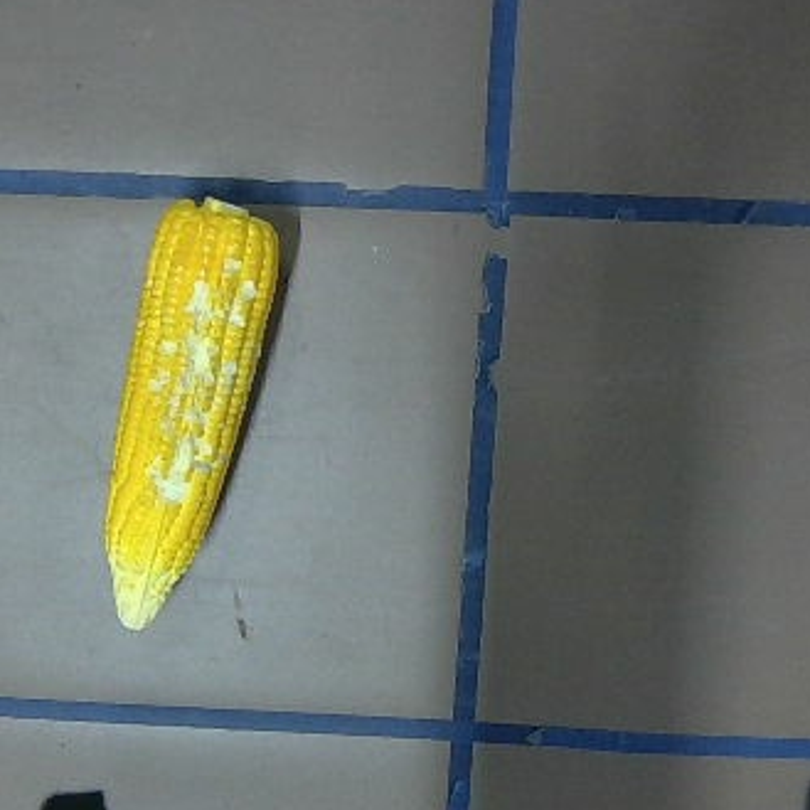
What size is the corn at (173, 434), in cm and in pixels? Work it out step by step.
Physical size ≈ 18.3 cm
Edge pixels: (128, 625), (228, 206)
Apparent size = sqrt((228 - 128)^2 + (625 - 206)^2) = 431 px
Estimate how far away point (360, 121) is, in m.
0.468
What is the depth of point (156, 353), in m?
0.446
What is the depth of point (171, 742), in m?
0.530
